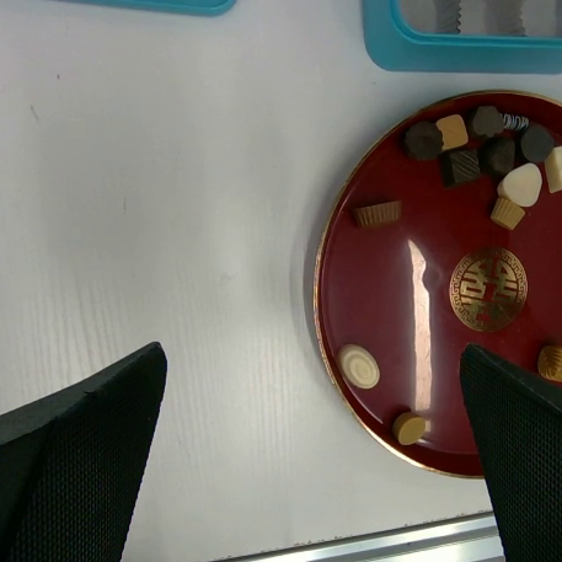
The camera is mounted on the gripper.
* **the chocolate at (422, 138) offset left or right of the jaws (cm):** right by 7.7
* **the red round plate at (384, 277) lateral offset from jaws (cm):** right by 5.2
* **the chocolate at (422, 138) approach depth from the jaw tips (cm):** 23.0
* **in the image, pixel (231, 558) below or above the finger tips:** below
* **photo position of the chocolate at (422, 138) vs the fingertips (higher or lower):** higher
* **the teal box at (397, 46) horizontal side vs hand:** right
